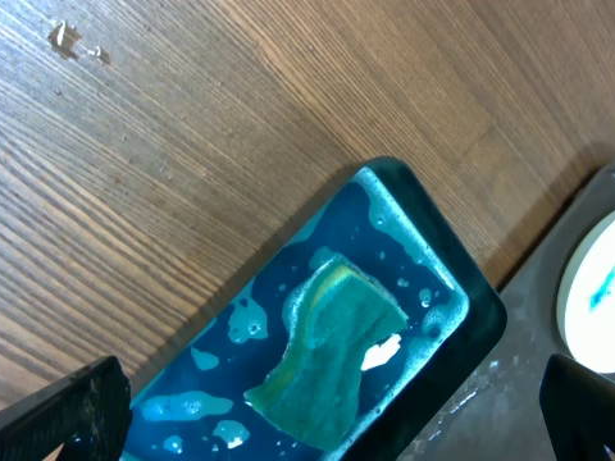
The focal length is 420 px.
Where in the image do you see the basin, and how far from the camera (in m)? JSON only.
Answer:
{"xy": [399, 204], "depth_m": 0.295}

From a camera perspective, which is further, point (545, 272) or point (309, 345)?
point (545, 272)

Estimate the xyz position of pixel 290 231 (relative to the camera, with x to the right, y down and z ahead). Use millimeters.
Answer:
(-11, 0, 277)

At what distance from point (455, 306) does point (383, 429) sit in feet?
0.374

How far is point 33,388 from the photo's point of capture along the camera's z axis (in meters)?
0.247

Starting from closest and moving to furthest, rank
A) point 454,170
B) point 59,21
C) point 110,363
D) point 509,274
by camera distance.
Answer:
point 110,363 < point 59,21 < point 454,170 < point 509,274

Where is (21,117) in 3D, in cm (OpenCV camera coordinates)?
(-14.3, -5.7, 21.7)

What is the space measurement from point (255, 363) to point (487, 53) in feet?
0.917

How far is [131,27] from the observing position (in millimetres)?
224

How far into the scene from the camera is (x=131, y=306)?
0.835 ft

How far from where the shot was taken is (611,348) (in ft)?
1.315

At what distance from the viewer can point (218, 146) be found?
0.251m

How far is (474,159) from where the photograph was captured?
315 mm

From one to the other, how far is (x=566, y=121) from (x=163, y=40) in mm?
320

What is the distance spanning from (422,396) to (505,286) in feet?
0.393

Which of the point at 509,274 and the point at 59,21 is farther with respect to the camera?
the point at 509,274

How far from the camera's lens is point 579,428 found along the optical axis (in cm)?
7.7

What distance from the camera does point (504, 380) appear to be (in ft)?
1.243
